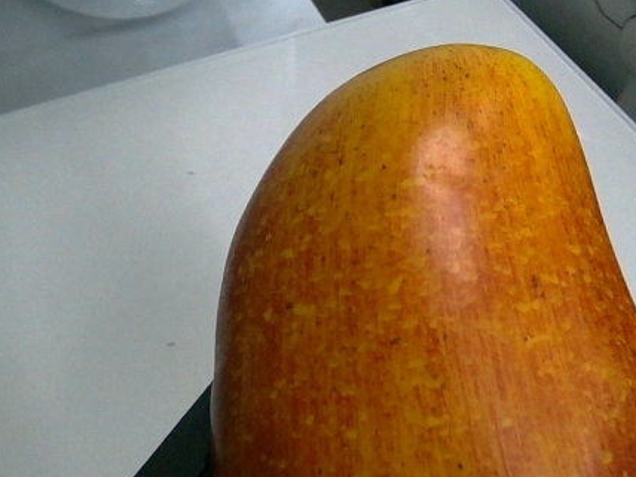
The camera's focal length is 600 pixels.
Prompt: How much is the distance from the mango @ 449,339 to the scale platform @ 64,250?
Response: Roughly 199 millimeters.

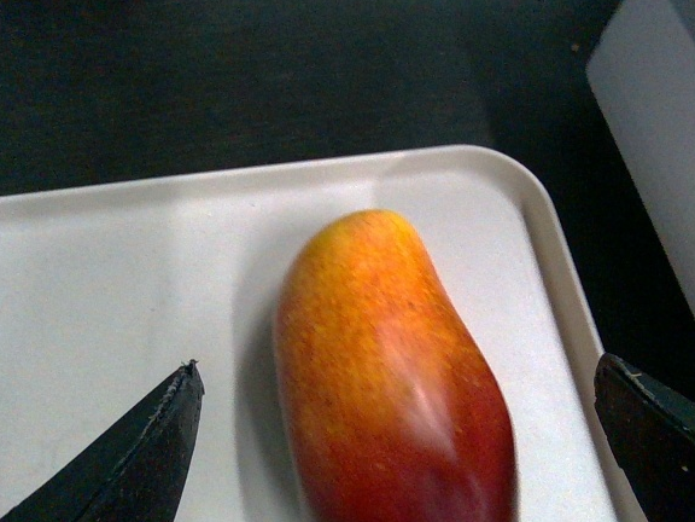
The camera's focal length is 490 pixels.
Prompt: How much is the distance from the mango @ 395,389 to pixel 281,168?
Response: Roughly 121 millimeters.

